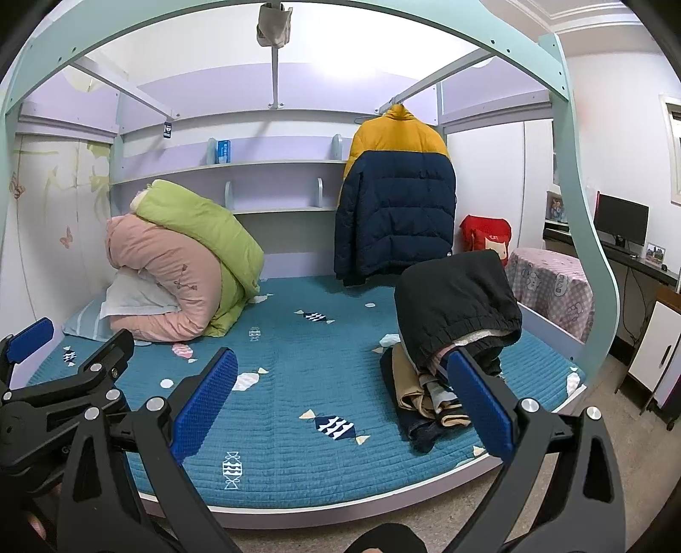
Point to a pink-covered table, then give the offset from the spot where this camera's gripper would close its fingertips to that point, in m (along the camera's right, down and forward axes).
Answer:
[549, 281], offset (0.794, -0.025, 0.641)

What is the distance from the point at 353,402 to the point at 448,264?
402mm

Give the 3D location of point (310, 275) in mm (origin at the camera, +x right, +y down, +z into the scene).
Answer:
(-164, -19, 1474)

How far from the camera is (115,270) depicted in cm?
67.7

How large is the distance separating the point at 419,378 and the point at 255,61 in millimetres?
1538

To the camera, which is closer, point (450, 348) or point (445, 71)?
point (450, 348)

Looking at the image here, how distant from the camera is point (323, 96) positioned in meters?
1.130

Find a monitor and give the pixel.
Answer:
(619, 221)

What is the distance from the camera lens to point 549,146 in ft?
4.428

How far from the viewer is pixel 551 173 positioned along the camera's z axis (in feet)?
4.586

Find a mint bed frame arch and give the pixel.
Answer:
[583, 238]

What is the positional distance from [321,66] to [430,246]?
1101 mm

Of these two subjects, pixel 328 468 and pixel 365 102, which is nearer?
pixel 328 468

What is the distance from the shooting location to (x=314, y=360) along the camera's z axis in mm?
764

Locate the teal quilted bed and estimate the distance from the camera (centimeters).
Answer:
[298, 409], 57.5 centimeters

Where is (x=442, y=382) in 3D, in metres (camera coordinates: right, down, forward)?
(0.202, 0.206, 0.467)

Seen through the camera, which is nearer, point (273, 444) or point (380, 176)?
point (273, 444)

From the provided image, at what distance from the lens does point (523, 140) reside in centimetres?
140.0

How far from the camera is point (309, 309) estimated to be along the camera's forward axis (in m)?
1.077

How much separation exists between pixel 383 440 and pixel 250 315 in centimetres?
74.7

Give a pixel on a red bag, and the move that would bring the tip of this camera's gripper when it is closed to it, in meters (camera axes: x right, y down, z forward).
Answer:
(485,236), offset (0.878, -0.288, 1.282)

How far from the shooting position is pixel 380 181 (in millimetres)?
1020
